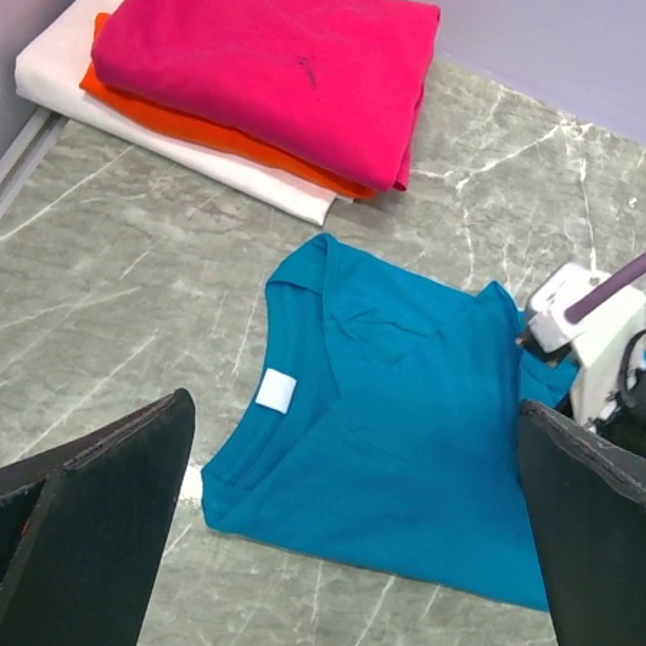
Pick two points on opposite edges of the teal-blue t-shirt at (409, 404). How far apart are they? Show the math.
Physical span ≈ 22.3 cm
Edges: (367, 565), (441, 285)
Span in pixels = √((441 − 367)² + (565 − 285)²) = 290 px
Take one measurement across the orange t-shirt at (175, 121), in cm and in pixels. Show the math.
Physical span ≈ 21.5 cm
Edges: (82, 80), (346, 196)
Span in pixels = √((346 − 82)² + (196 − 80)²) = 288 px
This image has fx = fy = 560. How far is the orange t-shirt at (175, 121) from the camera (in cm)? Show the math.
Distance from the camera = focal length × physical span ÷ span in pixels = 560 × 21.5 ÷ 288 = 41.8 cm
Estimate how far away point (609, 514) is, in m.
0.091
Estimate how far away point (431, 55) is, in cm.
47.5
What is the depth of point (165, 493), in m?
0.131
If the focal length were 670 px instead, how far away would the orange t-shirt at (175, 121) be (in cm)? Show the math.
Distance from the camera = focal length × physical span ÷ span in pixels = 670 × 21.5 ÷ 288 = 50.0 cm
